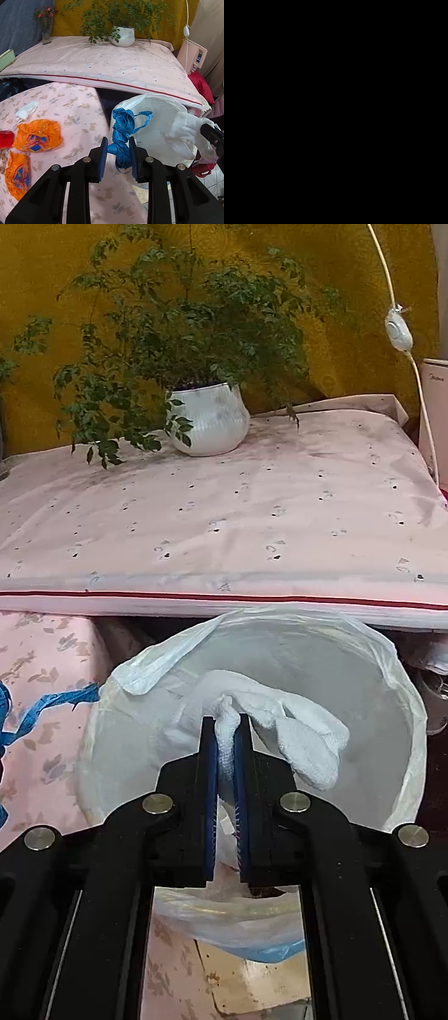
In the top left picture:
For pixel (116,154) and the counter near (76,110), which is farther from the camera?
It would be the counter near (76,110).
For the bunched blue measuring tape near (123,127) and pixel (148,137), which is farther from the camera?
It would be pixel (148,137).
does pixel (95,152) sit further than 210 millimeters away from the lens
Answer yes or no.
No
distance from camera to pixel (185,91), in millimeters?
It's about 318 millimeters away.
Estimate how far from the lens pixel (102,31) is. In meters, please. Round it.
Estimated at 0.49 meters.
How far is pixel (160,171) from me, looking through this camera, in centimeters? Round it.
Looks like 6 centimeters.
